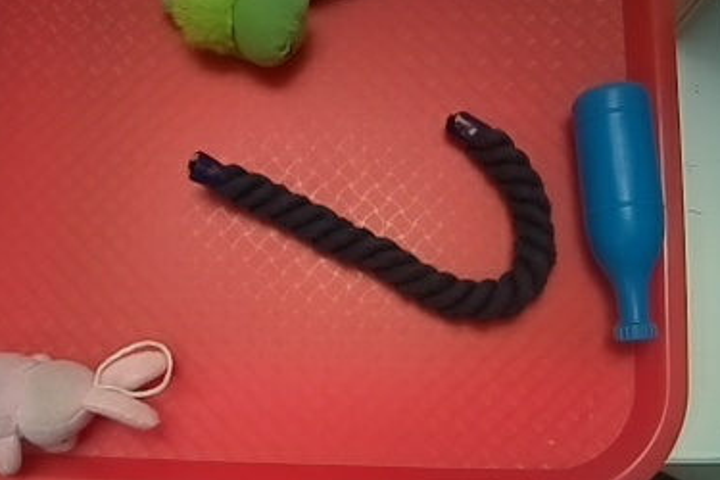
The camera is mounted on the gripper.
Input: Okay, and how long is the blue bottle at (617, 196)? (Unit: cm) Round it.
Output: 11 cm
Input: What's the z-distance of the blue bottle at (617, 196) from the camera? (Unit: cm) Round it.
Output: 27 cm
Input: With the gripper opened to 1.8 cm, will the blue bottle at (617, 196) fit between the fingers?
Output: no
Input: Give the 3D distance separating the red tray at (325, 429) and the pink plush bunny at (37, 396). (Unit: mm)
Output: 124 mm
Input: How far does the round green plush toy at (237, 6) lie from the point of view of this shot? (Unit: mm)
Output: 275 mm
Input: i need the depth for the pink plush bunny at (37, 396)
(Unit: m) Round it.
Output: 0.26 m
